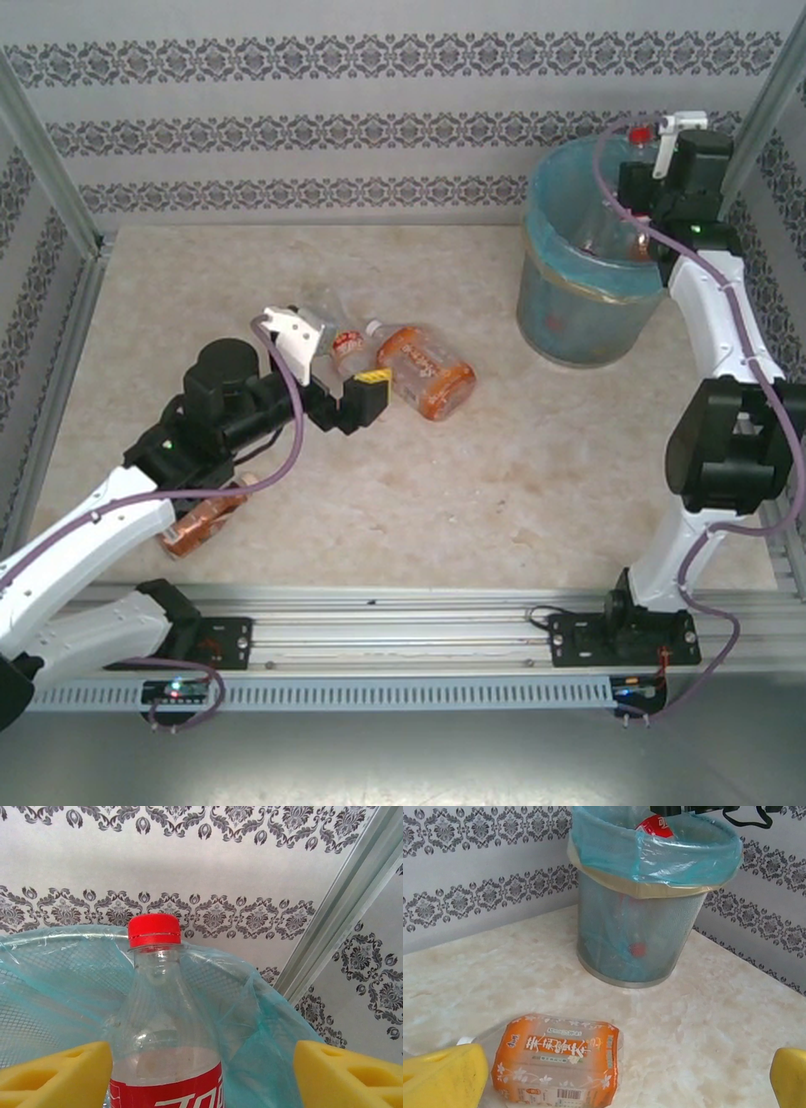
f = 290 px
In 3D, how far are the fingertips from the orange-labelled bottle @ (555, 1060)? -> approximately 0.260 m
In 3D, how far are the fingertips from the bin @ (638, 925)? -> approximately 0.371 m
